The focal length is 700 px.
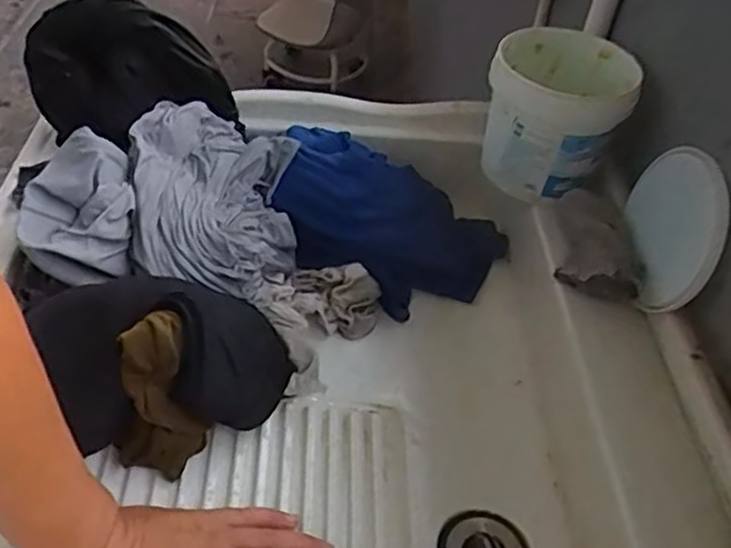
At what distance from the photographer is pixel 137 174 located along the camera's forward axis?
1.789ft

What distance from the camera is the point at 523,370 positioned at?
0.61m

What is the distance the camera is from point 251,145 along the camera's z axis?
0.63m

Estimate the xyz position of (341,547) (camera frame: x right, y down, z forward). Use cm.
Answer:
(-1.7, 18.8, 48.2)

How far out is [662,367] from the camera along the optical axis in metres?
0.52

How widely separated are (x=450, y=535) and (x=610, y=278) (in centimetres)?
22.5

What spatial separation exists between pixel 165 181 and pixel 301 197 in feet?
0.40

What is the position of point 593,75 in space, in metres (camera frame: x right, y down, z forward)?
(0.215, -0.188, 0.662)

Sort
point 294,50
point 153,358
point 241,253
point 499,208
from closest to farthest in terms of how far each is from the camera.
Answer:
point 153,358 < point 241,253 < point 499,208 < point 294,50

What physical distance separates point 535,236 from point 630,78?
162 millimetres

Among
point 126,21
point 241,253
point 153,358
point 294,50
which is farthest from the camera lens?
point 294,50

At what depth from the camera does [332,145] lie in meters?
0.64

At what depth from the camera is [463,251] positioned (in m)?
0.68

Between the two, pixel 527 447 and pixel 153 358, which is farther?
pixel 527 447

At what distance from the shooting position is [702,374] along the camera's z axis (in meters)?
0.50

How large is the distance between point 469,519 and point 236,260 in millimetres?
261

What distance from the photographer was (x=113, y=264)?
0.52 metres

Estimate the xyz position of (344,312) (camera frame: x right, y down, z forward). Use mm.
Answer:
(-18, 34, 610)

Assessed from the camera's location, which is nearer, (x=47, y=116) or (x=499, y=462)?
(x=499, y=462)

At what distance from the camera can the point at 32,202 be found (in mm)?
512

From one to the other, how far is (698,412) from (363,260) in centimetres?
29.9

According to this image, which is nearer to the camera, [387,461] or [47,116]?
[387,461]

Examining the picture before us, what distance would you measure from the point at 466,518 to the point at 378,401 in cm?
11.4
